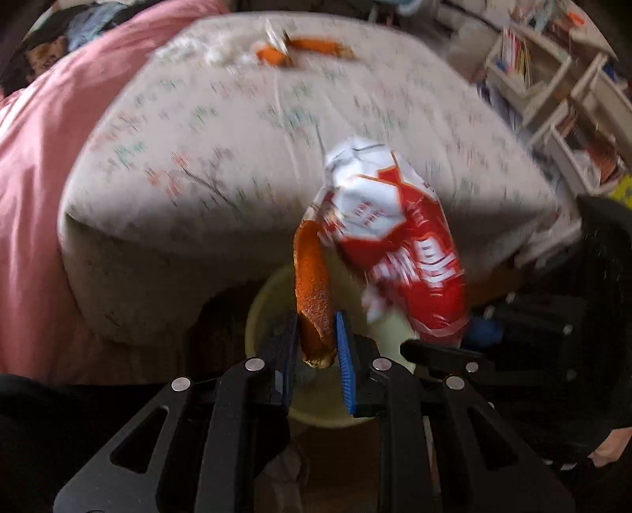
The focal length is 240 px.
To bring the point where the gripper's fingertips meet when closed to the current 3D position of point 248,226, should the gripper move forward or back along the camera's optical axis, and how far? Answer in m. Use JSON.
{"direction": "forward", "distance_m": 0.026}

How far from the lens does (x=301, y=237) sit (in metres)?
0.129

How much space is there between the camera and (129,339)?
0.198 m

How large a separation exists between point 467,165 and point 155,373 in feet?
1.489

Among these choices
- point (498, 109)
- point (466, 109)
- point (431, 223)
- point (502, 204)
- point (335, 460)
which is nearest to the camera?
point (431, 223)

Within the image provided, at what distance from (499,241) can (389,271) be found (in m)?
0.254

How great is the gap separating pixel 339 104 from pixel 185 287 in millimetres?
271

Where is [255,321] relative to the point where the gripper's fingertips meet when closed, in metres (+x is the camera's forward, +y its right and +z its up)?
(0.138, -0.068, -0.040)

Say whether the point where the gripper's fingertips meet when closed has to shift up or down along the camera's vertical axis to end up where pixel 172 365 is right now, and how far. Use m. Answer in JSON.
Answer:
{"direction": "down", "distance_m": 0.145}

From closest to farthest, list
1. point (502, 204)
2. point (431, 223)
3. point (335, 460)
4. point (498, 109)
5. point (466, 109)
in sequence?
point (431, 223)
point (502, 204)
point (466, 109)
point (335, 460)
point (498, 109)

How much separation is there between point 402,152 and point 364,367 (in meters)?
0.149

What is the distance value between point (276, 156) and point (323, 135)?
0.130ft

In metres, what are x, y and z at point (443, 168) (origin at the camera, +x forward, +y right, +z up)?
(0.161, 0.100, 0.069)

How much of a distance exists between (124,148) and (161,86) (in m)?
0.101

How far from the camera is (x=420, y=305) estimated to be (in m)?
0.126

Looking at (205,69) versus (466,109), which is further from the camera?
(466,109)

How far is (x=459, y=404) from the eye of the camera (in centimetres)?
5.5

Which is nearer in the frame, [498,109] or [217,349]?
[217,349]

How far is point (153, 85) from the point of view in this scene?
16.5cm

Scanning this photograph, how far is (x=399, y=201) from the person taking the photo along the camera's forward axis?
0.372 ft

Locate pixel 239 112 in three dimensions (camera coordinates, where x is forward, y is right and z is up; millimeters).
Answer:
(154, -56, 109)

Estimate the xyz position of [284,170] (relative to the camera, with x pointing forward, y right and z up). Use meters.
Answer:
(0.136, -0.018, 0.051)

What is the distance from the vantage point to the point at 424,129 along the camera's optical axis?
0.181 meters

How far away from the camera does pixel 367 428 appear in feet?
1.444

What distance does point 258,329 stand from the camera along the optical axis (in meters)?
0.279

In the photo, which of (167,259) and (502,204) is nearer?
(502,204)

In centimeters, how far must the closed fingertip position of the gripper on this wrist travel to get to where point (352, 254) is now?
4.3
